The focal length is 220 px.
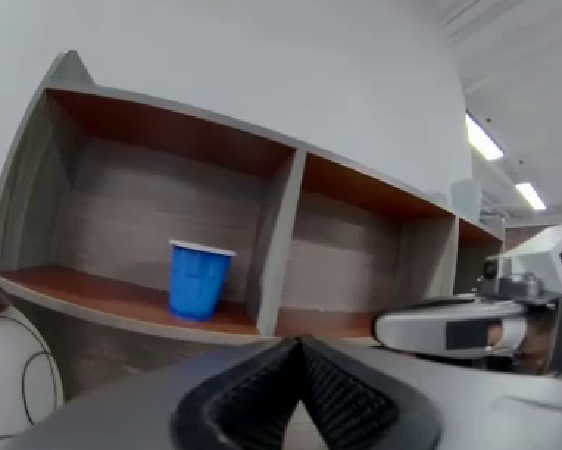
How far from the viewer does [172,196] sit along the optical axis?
1.030ft

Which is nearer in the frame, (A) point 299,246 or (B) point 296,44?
(A) point 299,246

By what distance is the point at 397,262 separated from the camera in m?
0.433

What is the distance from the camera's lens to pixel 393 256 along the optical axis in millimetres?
437

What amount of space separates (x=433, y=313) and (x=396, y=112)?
1.743ft

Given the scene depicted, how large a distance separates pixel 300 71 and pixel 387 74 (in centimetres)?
26.9

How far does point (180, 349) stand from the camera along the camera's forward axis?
0.291 metres

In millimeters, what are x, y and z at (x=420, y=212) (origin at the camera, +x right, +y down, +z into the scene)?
(252, -24, 361)

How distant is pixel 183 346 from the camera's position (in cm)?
29.3

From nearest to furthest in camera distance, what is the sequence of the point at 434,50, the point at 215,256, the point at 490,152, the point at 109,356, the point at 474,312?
the point at 474,312
the point at 215,256
the point at 109,356
the point at 434,50
the point at 490,152

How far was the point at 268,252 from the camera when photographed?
0.245 m

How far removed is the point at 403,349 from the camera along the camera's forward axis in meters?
0.127

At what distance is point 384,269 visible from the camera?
427 millimetres

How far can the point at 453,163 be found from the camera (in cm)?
55.4

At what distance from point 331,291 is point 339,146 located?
0.920 ft

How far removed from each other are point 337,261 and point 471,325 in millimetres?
287

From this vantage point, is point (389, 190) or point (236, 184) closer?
point (389, 190)

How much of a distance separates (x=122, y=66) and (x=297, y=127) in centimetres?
33.9

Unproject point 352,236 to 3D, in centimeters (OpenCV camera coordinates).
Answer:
(13.5, 2.0, 40.6)

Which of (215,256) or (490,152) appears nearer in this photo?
(215,256)

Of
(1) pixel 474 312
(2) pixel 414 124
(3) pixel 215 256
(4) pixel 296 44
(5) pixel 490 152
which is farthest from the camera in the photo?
(5) pixel 490 152

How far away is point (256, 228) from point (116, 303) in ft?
0.714

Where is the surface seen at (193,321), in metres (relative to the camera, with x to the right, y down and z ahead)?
(-0.091, 0.099, 0.210)
